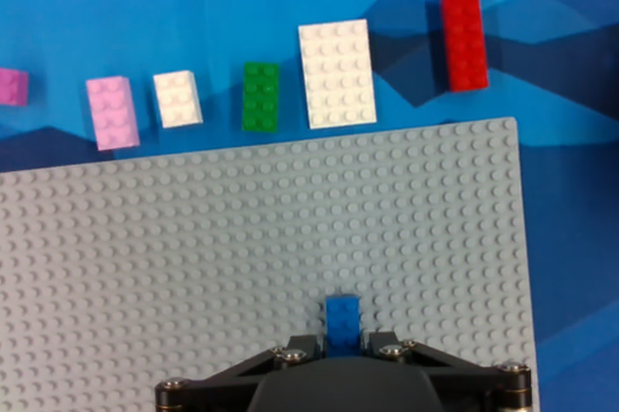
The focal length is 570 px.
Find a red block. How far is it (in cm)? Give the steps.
Position in the image: (463, 28)
Edge pixels: (446, 39), (483, 35)
Size in the image = √((483 - 446)² + (39 - 35)²) = 37 px
Physical size ≈ 1.7 cm
Distance from the camera = focal length · physical size / size in the image = 570 · 1.7 / 37 = 26.2 cm
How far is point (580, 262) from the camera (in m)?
0.29
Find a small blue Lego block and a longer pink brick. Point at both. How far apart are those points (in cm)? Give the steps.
Small blue Lego block: pixel (342, 304), depth ≈ 27.4 cm
Longer pink brick: pixel (112, 115), depth ≈ 26.4 cm
Offset in the image plane ≈ 13.9 cm
Depth offset = 27.4 - 26.4 = 1.0 cm
Total distance = √(offset in the image plane² + depth offset²) = √(13.9² + 1.0²) = 13.9 cm
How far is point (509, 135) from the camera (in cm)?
27.8
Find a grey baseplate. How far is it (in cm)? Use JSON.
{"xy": [135, 268], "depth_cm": 28.1}
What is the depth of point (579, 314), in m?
0.29
